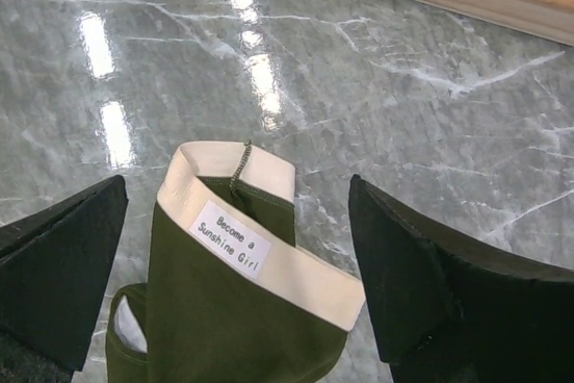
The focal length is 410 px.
Can you estimate how long the printed label is? Reply in plain English. -> close to 2.3 inches
the depth at the printed label? Reply in plain English. -> Somewhere near 11.9 inches.
Teleop here, how wide is the printed label so I can set the jaws? Reply in plain English. -> I'd estimate 1.2 inches.
